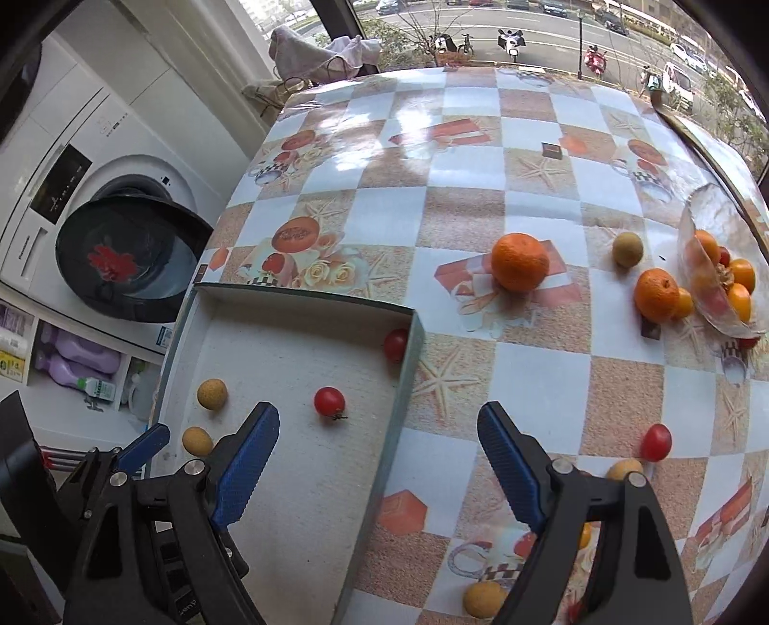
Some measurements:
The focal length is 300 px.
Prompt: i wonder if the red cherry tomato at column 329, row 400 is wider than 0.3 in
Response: Yes.

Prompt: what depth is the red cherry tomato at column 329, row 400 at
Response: I'd estimate 6.9 in.

